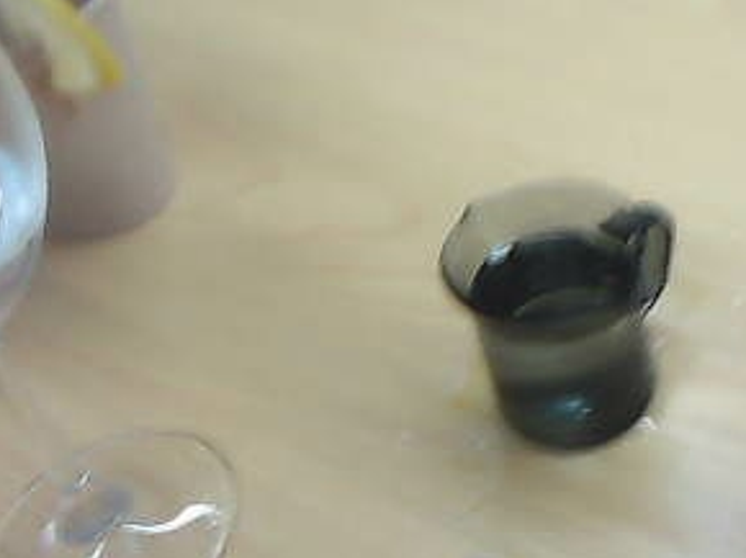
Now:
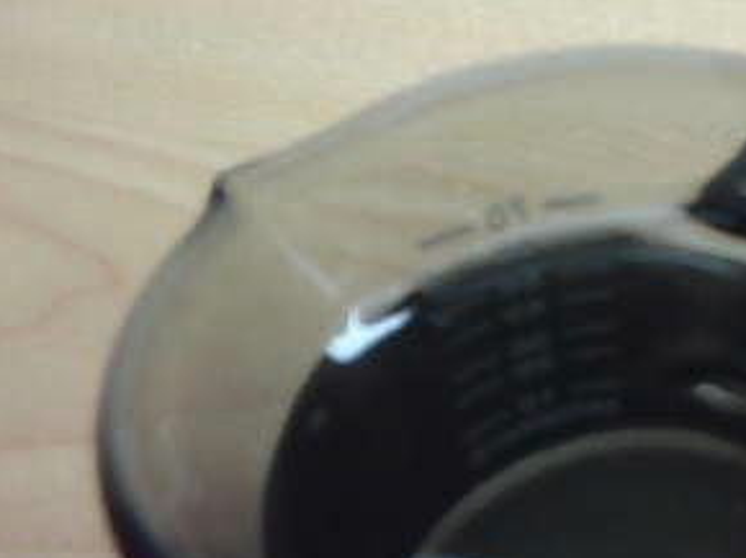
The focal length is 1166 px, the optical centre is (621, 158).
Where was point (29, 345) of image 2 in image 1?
[387, 237]
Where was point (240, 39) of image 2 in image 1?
[474, 109]
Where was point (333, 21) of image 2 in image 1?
[516, 105]
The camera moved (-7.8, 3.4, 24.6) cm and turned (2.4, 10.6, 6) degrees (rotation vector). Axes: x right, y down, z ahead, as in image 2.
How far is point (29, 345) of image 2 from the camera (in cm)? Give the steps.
Same point in image 1: (387, 237)
Lens distortion: small
Without the rotation = (387, 237) rotated by (-2.4, -10.6, -6) degrees = (163, 329)
Disparity in x = 163 - 29 = 134 px
Pixels from centre = 163 - 621 = -458 px
Depth = (focal length * move right - pixels from centre * move ahead) / disparity = (1166 * (-7.8) - (-458) * 24.6) / 134 = (-9094.8 - (-11266.8)) / 134 = 2172 / 134 = 16.2 cm
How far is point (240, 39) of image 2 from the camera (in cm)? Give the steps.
Same point in image 1: (474, 109)
Lens distortion: small
Without the rotation = (474, 109) rotated by (-2.4, -10.6, -6) degrees = (246, 185)
Disparity in y = 185 - 39 = 146 px
Pixels from centre = 185 - 158 = 27 px
Depth = (focal length * move down - pixels from centre * move ahead) / disparity = (1166 * 3.4 - 27 * 24.6) / 146 = (3964.4 - 664.2) / 146 = 3300.2 / 146 = 22.6 cm
